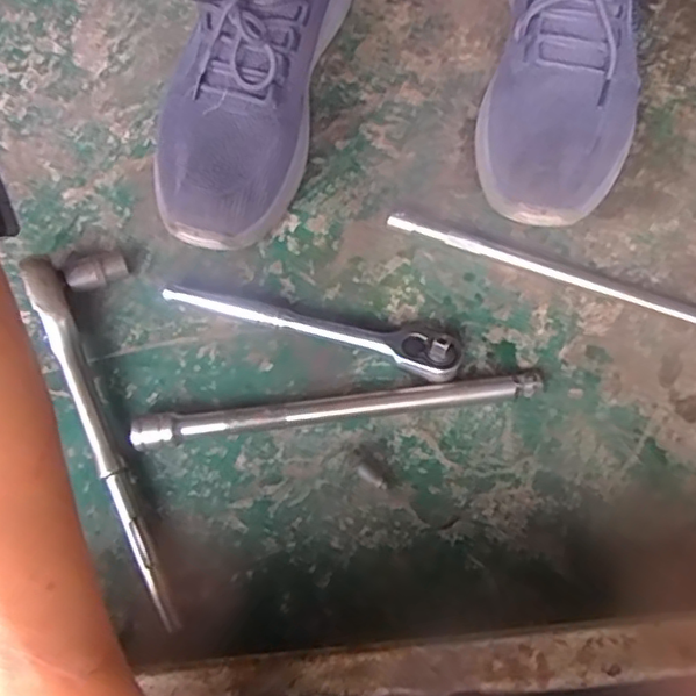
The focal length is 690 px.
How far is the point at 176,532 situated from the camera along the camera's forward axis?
0.416 metres

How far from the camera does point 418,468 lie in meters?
0.420

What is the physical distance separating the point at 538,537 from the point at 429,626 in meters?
0.082

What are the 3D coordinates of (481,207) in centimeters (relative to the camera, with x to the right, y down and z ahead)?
(9.3, -9.8, 47.3)

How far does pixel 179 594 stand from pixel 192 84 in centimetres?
31.8

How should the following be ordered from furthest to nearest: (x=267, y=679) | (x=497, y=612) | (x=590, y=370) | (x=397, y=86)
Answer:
(x=397, y=86) > (x=590, y=370) > (x=497, y=612) > (x=267, y=679)

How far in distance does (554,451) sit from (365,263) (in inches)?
6.76

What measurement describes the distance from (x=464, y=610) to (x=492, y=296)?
19.5cm

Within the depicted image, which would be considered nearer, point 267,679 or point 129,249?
point 267,679

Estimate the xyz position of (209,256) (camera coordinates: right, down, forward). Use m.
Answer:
(-0.093, -0.062, 0.464)

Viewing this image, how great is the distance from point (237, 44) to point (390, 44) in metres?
0.143

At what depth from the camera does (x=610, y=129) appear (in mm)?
442

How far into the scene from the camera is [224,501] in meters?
0.421

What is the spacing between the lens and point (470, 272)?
45.8 cm

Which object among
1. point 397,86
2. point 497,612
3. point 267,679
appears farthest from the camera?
point 397,86

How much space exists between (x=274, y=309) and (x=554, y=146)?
0.675 feet

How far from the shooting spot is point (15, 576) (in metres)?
0.195

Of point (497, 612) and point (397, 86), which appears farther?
point (397, 86)

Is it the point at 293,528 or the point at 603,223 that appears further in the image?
the point at 603,223

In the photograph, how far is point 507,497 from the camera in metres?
0.414

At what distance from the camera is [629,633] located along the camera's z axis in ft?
0.978

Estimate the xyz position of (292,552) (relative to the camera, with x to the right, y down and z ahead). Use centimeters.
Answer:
(-3.3, 12.1, 41.1)

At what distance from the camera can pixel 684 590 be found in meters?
0.396
